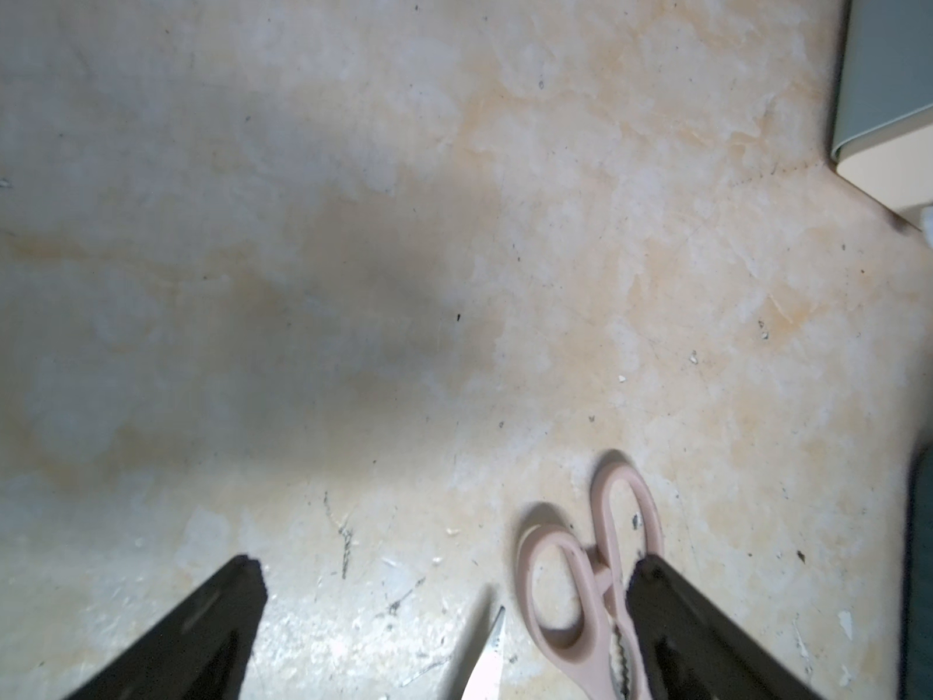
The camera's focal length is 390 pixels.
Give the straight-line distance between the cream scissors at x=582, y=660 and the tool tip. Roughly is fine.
4 in

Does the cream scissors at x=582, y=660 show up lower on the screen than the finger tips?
yes

